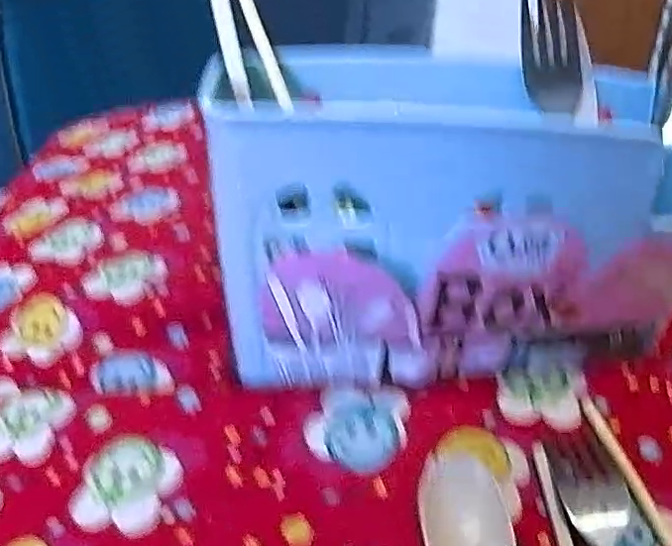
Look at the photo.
Depth of the point at (195, 199) from the viewer? Answer in a sentence.

That's 356 mm.

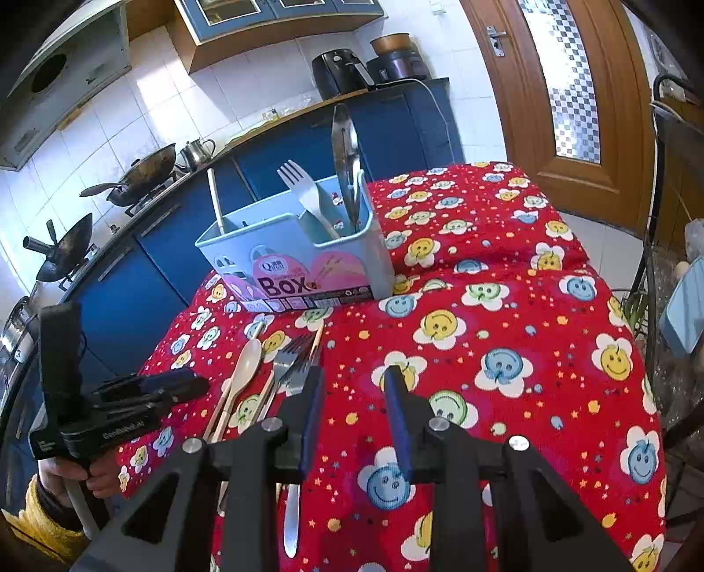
Depth of the point at (531, 407) from the viewer? Answer in a sentence.

That's 126 mm.

